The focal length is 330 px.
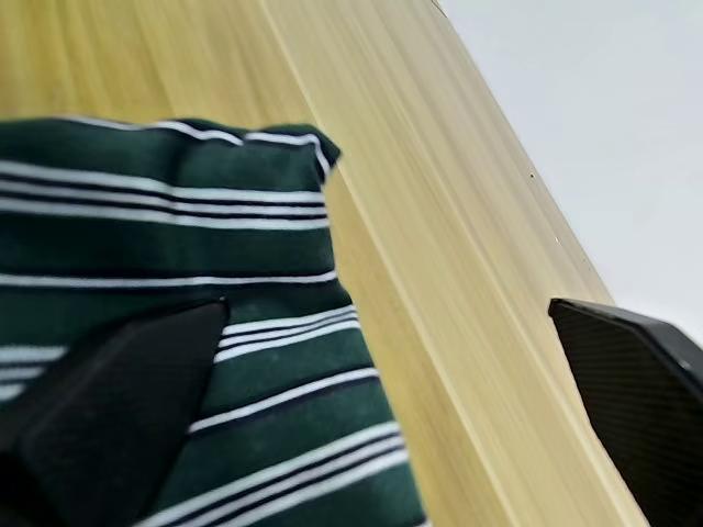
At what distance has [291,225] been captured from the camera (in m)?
0.120

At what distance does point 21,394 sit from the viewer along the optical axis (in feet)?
0.164

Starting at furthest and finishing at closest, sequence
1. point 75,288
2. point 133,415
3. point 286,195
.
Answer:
point 286,195, point 75,288, point 133,415

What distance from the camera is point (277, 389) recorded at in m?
0.098

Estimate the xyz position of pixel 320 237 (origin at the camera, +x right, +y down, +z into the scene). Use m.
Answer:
(-0.014, -0.016, 0.126)

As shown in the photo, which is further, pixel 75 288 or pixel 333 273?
pixel 333 273

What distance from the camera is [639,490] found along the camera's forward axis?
62 mm

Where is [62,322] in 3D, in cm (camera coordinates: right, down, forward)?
(-7.3, 1.0, 8.3)

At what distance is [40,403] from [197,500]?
0.048 m

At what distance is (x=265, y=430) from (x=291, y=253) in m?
0.058

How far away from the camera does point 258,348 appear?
0.331ft

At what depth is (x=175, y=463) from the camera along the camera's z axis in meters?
0.075

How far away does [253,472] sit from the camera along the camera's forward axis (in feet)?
0.287

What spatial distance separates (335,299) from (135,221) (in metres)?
0.067

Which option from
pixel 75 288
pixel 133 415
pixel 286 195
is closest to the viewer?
pixel 133 415

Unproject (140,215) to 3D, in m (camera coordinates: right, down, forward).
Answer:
(-0.062, -0.018, 0.095)

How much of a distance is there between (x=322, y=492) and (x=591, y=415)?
0.072 meters

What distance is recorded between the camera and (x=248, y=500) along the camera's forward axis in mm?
85

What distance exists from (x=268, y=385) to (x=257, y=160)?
7.8cm

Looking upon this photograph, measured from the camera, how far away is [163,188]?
100mm

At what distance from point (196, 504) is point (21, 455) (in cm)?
5.1

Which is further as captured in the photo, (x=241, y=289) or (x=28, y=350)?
(x=241, y=289)

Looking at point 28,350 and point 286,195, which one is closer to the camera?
point 28,350
